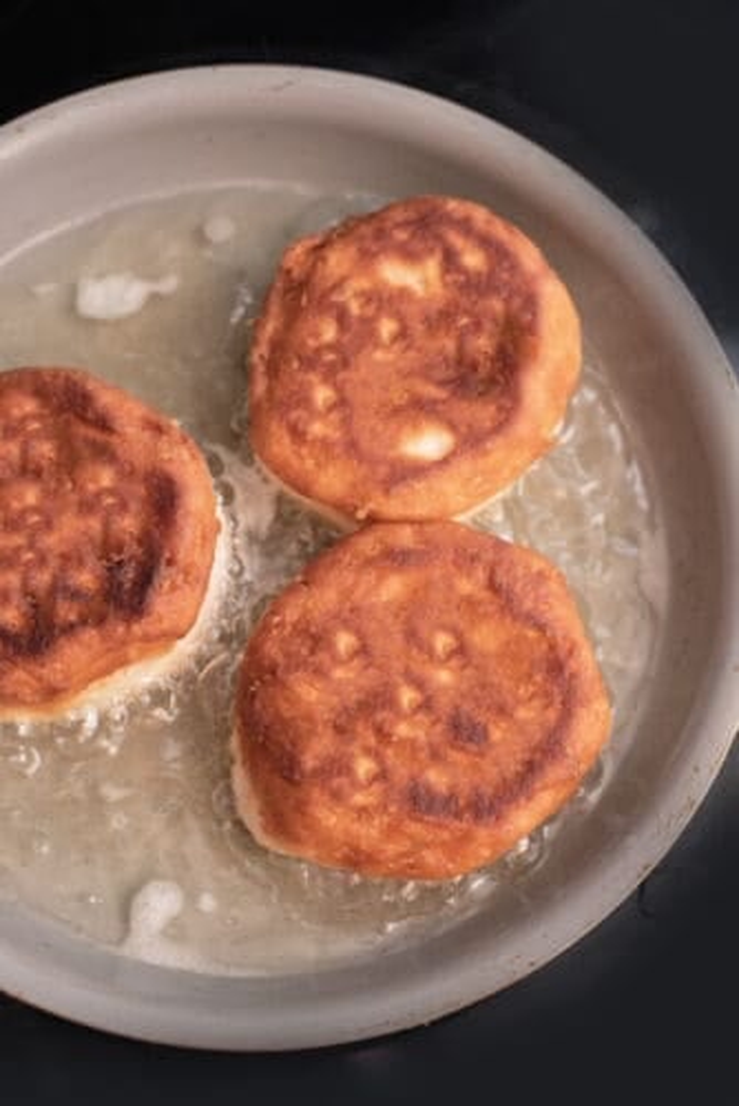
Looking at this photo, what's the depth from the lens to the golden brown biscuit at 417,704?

Approx. 57.6 cm

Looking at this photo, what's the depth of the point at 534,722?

Approx. 57.5 cm

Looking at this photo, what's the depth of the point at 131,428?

Approx. 58.9 cm

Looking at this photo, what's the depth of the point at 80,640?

Approx. 57.2 cm

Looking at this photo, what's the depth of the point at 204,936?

Approx. 59.2 cm

